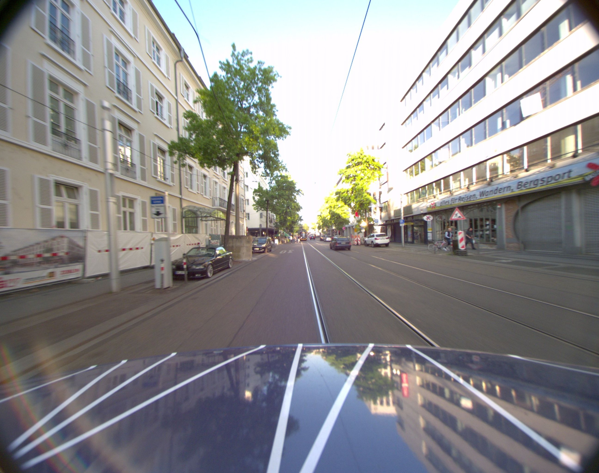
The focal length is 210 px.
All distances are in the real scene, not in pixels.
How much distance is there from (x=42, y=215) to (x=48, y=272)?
215 cm

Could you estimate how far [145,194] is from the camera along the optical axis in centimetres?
1249

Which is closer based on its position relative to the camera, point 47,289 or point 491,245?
point 47,289

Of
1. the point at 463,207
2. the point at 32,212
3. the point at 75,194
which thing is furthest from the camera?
the point at 463,207

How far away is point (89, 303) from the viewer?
598 cm

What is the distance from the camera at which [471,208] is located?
65.5ft

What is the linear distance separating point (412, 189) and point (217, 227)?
23.6m

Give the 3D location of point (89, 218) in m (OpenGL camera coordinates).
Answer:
(-9.13, 0.87, -9.09)

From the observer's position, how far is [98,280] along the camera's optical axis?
28.7 feet

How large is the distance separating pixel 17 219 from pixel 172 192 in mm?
8779

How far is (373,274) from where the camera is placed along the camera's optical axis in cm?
859

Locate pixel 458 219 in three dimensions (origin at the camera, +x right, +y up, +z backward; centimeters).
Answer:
(969, 122, -1295)

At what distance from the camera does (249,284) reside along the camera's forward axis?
7822 millimetres

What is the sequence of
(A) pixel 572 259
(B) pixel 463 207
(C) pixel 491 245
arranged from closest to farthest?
1. (A) pixel 572 259
2. (C) pixel 491 245
3. (B) pixel 463 207

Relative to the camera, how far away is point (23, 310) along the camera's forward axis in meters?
5.42

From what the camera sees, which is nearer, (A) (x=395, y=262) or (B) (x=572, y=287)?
(B) (x=572, y=287)

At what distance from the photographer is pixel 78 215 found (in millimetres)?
8852

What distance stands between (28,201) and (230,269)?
24.9ft

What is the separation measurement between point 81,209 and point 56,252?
261 cm

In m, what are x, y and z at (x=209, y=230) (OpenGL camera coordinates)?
(-9.12, 0.81, -21.14)

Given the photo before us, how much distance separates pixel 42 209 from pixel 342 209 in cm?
4835

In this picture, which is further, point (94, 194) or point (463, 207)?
point (463, 207)

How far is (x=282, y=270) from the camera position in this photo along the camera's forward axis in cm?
1054
